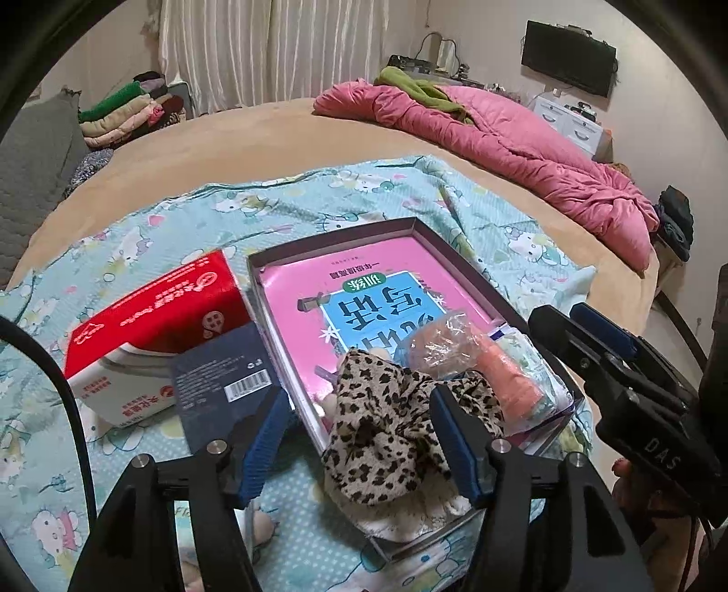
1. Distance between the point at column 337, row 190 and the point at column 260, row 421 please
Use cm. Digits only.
44.7
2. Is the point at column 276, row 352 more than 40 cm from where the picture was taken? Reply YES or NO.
NO.
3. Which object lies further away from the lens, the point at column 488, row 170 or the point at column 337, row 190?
point at column 488, row 170
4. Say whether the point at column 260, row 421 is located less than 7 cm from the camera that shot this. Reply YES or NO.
NO.
